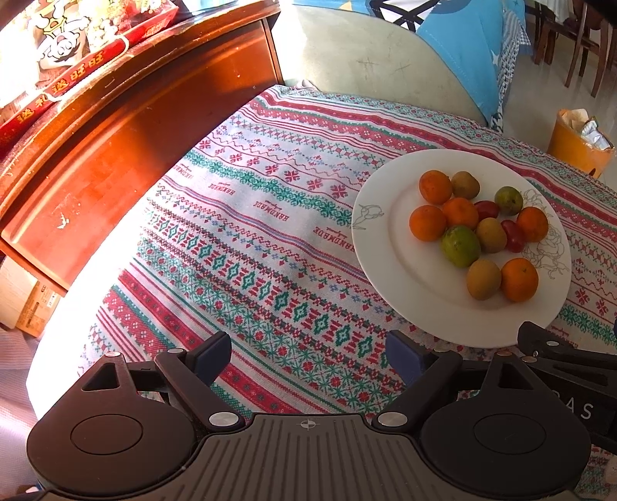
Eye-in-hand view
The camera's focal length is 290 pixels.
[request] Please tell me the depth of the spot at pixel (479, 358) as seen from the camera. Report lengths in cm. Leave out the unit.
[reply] 16.8
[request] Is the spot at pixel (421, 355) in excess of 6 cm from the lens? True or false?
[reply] true
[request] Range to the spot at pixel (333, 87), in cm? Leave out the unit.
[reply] 36.9
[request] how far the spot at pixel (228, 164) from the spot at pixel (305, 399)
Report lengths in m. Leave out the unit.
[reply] 0.264
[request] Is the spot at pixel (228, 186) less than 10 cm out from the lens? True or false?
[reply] false
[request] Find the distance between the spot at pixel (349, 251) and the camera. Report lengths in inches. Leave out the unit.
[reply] 9.0
